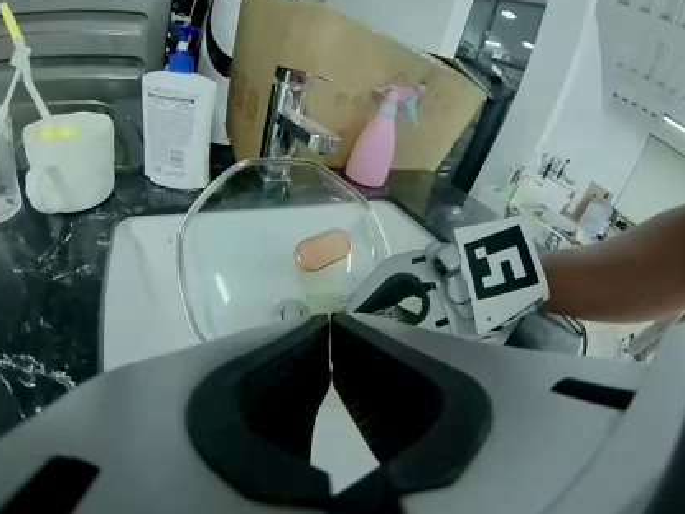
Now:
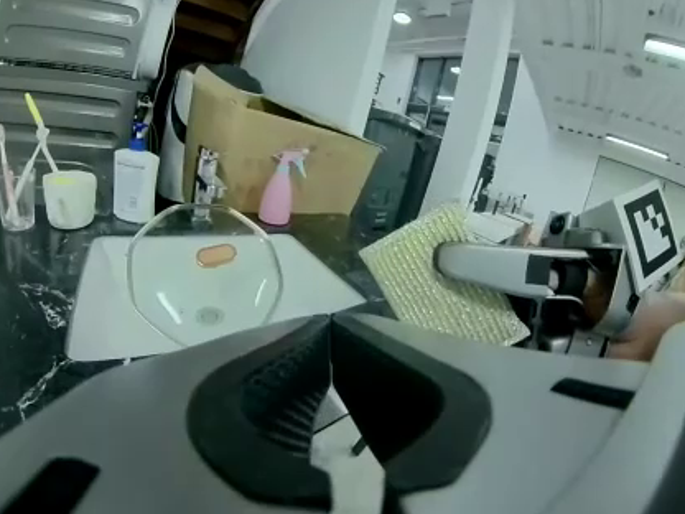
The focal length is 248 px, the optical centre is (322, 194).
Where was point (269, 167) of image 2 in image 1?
[367, 106]
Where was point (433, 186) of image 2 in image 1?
[502, 142]
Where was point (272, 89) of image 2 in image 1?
hidden
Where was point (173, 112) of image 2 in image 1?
[210, 41]
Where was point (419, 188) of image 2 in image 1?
[482, 141]
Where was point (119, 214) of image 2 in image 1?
[155, 178]
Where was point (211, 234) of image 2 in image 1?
[294, 203]
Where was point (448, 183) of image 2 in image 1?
[518, 142]
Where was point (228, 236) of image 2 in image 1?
[316, 205]
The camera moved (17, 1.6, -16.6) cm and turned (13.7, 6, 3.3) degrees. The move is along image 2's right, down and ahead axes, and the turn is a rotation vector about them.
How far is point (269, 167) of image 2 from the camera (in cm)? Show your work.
In image 1: (367, 106)
Lens distortion: small
Without the rotation = (367, 106) rotated by (-13.7, -6, -3.3) degrees = (336, 168)
Parallax in x = 336 - 269 = 67 px
Pixels from centre = 336 - 322 = 14 px
Depth = (focal length * move right - pixels from centre * move ahead) / parallax = (248 * 17 - 14 * (-16.6)) / 67 = (4216 - (-232.4)) / 67 = 4448.4 / 67 = 66.4 cm
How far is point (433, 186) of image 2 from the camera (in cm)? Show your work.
In image 1: (502, 142)
Lens distortion: too large to triangulate
Estimated depth: about 164.4 cm
